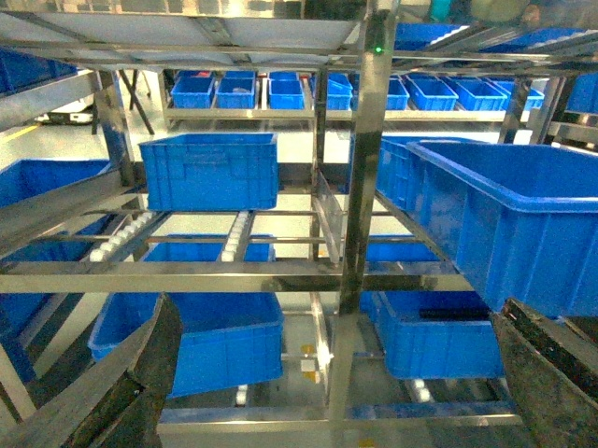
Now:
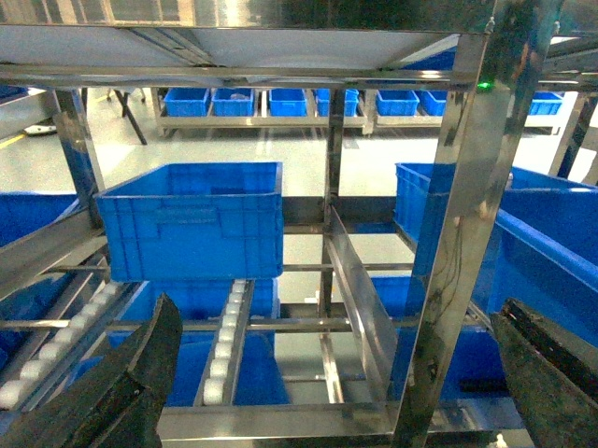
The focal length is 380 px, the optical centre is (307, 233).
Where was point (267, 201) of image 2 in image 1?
[264, 150]
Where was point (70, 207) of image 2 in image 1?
[105, 169]
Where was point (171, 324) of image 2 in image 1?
on the gripper
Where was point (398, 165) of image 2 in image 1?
hidden
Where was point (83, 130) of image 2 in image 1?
[119, 106]
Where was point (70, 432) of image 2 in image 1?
on the gripper
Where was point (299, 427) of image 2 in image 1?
[283, 274]
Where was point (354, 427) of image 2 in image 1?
[318, 274]
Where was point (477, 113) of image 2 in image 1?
[366, 60]
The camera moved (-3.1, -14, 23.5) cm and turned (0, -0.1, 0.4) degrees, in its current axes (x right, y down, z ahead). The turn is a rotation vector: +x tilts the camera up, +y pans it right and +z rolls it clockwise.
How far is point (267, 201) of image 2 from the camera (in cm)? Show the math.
Match in image 1: (264, 150)
Lens distortion: small
Corrected for the turn = (264, 150) rotated by (0, 0.1, -0.4) degrees = (264, 150)
Disparity in y = 150 - 201 = -51 px
Pixels from centre = 150 - 233 = -83 px
Depth = (focal length · move down - pixels from centre · move ahead) / disparity = (380 · (-14) - (-83) · 23.5) / (-51) = (-5320 - (-1950.5)) / (-51) = -3369.5 / (-51) = 66.1 cm
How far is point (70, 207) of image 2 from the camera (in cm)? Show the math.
Match in image 1: (105, 169)
Lens distortion: small
Corrected for the turn = (105, 169) rotated by (0, 0.1, -0.4) degrees = (105, 170)
Disparity in y = 170 - 207 = -37 px
Pixels from centre = 170 - 233 = -63 px
Depth = (focal length · move down - pixels from centre · move ahead) / disparity = (380 · (-14) - (-63) · 23.5) / (-37) = (-5320 - (-1480.5)) / (-37) = -3839.5 / (-37) = 103.8 cm
